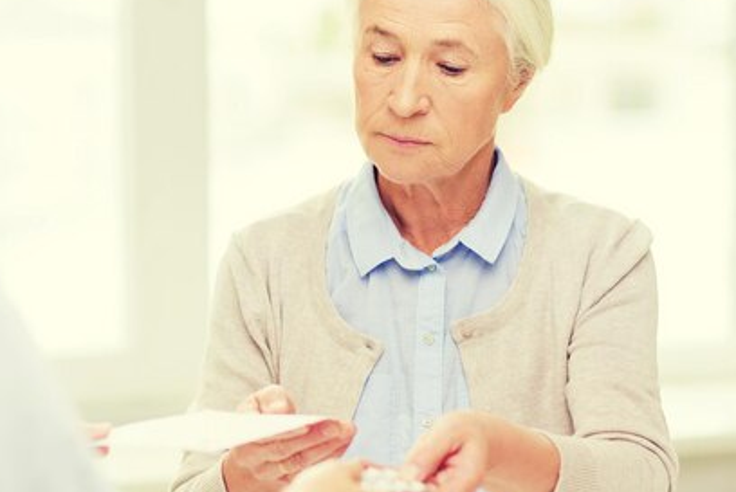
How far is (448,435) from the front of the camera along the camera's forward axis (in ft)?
4.82

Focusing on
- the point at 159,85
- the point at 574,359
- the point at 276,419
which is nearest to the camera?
the point at 276,419

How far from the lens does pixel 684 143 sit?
3203 mm

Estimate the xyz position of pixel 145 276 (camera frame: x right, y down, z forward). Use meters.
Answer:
(-0.41, 0.06, 2.74)

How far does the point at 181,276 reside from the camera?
275cm

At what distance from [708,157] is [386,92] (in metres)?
1.59

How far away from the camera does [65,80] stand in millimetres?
2729

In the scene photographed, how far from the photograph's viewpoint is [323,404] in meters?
1.81

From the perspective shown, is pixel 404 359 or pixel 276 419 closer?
pixel 276 419

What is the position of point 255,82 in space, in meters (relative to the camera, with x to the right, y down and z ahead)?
(-0.22, -0.32, 2.85)

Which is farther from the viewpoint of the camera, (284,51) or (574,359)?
(284,51)

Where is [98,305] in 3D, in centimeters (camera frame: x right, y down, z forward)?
(-51, 11, 280)

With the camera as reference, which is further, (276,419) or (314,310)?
(314,310)

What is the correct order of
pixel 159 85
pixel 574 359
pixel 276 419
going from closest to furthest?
pixel 276 419
pixel 574 359
pixel 159 85

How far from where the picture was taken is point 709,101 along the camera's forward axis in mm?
3217

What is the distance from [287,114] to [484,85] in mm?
1109

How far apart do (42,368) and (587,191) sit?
2.38 m

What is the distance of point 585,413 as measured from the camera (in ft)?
5.66

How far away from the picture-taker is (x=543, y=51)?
188cm

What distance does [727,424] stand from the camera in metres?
2.82

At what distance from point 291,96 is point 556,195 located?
1.05m

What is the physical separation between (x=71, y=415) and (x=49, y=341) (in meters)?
1.95

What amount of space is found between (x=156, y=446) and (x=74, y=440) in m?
0.48
